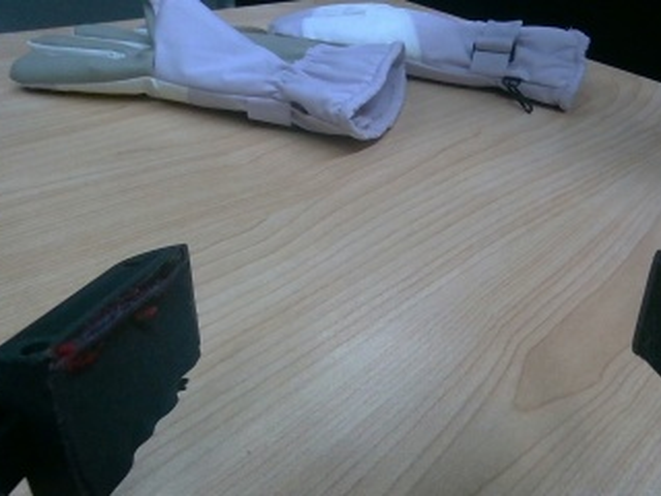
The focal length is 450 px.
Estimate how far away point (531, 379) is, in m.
0.150
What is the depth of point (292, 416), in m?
0.133
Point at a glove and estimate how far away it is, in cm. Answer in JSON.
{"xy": [515, 56], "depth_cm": 32.4}
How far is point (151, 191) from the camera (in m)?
0.215
